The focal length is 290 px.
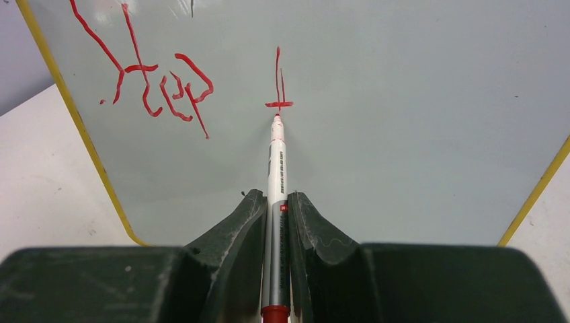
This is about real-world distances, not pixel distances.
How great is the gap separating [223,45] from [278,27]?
0.035 metres

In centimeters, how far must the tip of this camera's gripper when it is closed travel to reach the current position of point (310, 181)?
8.5

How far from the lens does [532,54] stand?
16.1 centimetres

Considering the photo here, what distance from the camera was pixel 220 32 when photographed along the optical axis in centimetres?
16.9

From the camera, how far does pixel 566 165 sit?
0.362 metres

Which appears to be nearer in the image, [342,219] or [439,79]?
[439,79]

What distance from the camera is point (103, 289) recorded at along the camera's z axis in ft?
0.096

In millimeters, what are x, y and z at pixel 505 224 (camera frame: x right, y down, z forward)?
(183, 52, 236)

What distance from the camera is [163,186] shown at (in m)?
0.250

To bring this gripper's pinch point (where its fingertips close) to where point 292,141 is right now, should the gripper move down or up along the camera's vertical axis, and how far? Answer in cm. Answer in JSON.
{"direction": "up", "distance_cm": 3.2}

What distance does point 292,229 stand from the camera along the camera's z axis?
3.96 inches

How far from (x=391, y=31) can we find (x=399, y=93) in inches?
1.50

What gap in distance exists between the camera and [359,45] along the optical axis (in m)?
0.166

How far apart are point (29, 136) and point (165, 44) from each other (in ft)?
1.313

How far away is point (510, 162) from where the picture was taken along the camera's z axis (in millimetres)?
203

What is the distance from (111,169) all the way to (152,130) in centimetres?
6.1

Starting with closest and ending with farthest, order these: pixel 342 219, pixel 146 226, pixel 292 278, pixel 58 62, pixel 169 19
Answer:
pixel 292 278 → pixel 169 19 → pixel 58 62 → pixel 342 219 → pixel 146 226

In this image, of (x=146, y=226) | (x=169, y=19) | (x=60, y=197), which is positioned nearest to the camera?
(x=169, y=19)

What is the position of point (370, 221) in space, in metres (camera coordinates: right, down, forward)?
(0.075, 0.051, 0.249)

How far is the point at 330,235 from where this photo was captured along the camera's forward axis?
0.281 feet

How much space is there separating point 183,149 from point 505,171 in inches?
9.33

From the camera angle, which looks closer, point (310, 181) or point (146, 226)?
point (310, 181)

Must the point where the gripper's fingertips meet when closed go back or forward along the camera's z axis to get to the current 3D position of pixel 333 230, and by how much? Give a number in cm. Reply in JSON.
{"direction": "back", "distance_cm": 5.9}

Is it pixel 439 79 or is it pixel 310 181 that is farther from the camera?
pixel 310 181

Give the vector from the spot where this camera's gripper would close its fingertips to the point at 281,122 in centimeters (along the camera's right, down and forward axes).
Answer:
(0.2, -4.4, 4.2)

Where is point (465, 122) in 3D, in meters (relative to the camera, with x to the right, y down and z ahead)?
(0.119, -0.025, 0.188)

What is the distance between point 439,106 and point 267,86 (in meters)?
0.110
